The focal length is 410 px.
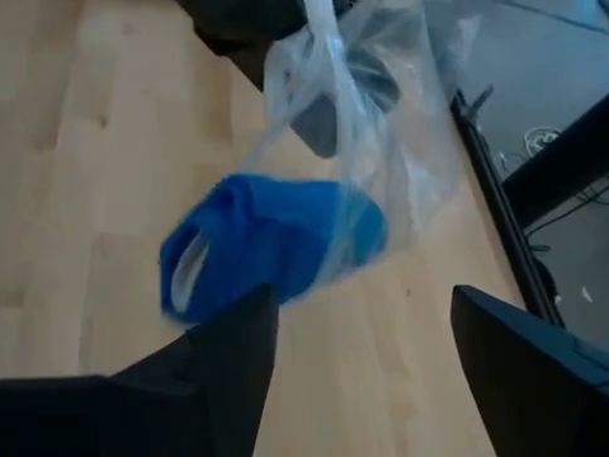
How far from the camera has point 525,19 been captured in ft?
9.491

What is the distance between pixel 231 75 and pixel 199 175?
0.553 feet

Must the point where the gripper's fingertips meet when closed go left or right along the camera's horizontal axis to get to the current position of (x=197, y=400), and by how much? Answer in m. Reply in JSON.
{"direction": "left", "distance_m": 0.031}

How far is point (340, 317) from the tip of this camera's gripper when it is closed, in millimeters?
310

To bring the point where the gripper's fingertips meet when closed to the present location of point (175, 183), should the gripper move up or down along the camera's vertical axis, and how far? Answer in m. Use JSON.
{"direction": "up", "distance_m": 0.066}

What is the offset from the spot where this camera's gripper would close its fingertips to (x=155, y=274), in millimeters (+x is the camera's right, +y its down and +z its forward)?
(-151, 23, 269)

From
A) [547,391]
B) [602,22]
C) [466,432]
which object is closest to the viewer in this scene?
[547,391]

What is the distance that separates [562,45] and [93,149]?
11.353ft

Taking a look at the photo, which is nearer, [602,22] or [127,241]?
[127,241]

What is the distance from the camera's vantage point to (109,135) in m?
0.438

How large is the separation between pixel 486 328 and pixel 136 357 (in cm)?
32.0

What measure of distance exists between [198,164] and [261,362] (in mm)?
390

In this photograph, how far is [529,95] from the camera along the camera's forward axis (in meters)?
2.367

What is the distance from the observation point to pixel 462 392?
40.5 cm

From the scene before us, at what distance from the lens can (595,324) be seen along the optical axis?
1581 mm

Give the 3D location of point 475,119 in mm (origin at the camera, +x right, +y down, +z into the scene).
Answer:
(259, -165, 609)

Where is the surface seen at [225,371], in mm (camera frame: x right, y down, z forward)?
(-13, 24, 69)

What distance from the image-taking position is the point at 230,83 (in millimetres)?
527

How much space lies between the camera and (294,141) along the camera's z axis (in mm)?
512

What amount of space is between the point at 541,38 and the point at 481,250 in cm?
305.0

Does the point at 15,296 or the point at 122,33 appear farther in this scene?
the point at 122,33

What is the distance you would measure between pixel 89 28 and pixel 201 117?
0.581 ft

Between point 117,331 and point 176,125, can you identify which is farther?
point 176,125

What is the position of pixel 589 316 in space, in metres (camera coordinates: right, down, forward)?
(1.158, 0.359, 1.596)

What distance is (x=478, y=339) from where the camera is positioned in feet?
0.285

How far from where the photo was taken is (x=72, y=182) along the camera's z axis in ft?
1.312

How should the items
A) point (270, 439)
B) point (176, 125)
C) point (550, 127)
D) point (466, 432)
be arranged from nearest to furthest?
point (270, 439) → point (466, 432) → point (176, 125) → point (550, 127)
